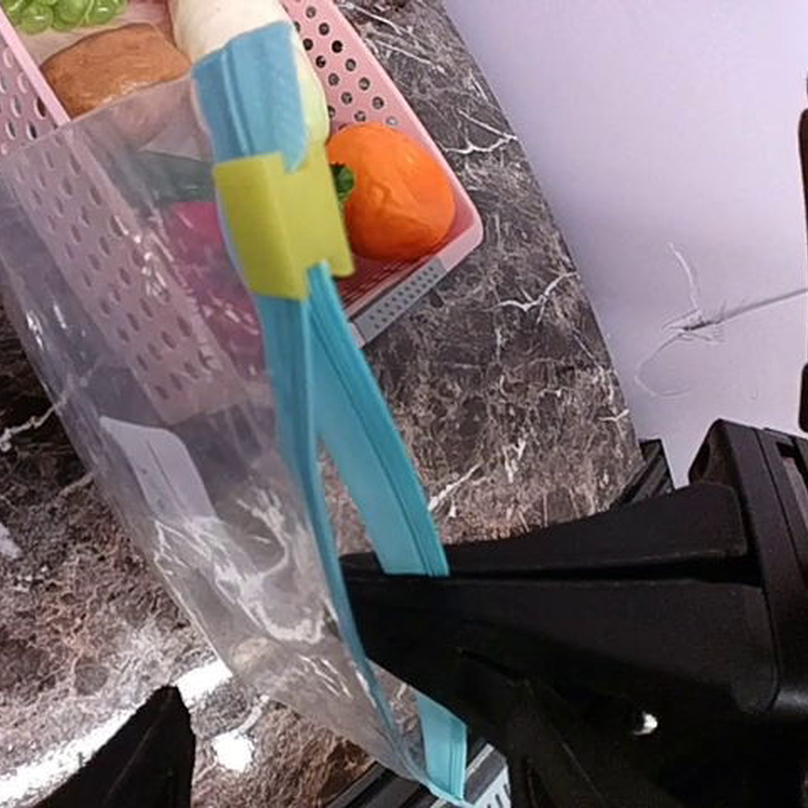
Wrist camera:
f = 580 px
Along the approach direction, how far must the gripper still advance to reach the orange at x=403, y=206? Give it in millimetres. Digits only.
224
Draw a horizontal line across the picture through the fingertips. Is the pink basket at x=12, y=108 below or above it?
above
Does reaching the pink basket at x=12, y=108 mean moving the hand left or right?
left
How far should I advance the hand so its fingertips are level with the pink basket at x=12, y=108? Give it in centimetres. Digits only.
15.8
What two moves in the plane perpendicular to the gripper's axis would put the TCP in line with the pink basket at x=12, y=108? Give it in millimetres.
136 to the left, 121 up
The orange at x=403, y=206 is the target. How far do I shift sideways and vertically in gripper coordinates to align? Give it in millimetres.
28 to the right, 66 up
